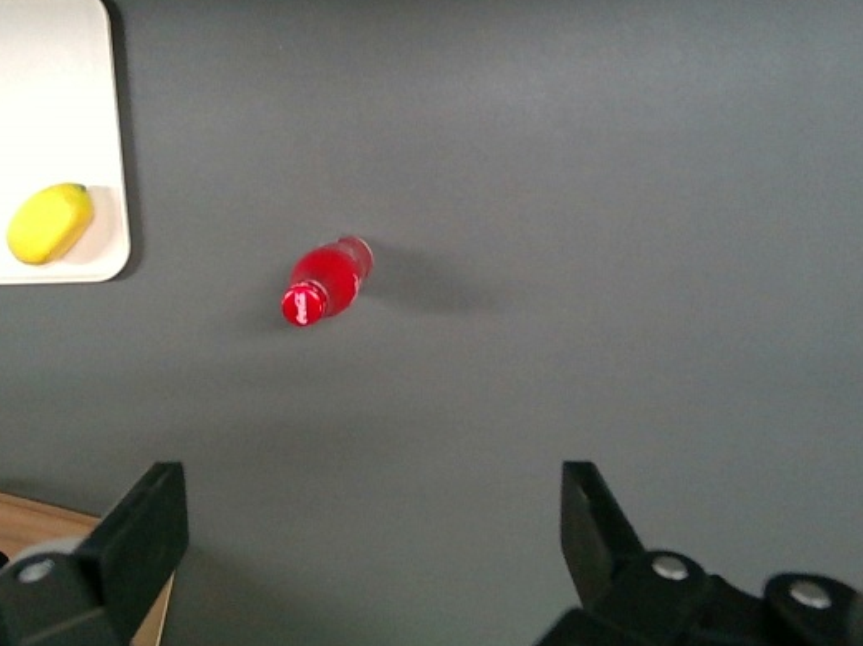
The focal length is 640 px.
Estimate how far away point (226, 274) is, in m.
0.60
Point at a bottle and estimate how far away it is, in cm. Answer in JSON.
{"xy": [327, 279], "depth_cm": 44.4}
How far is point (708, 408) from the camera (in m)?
0.60
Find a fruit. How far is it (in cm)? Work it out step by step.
Pixel: (55, 216)
Edge pixels: (16, 256), (85, 187)
Size in pixels = sqrt((85 - 16)^2 + (256 - 187)^2) = 98 px
Real size: about 8.3 cm
Distance = focal length * real size / size in pixels = 640 * 8.3 / 98 = 54.2 cm
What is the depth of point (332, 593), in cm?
64.1
